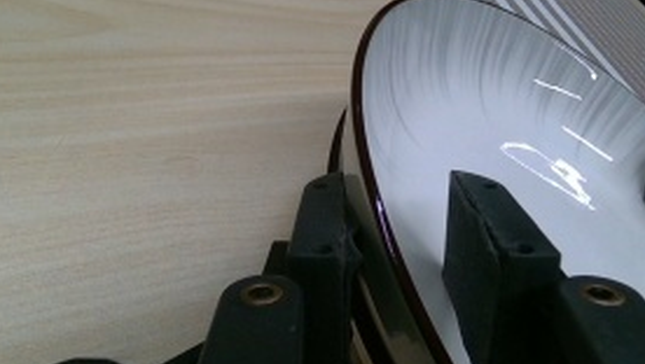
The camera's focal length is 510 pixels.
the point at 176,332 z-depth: 0.124 meters
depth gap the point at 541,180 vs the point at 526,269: 0.117 meters
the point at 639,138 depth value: 0.196 meters
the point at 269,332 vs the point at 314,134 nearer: the point at 269,332
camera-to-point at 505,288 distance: 0.071 meters
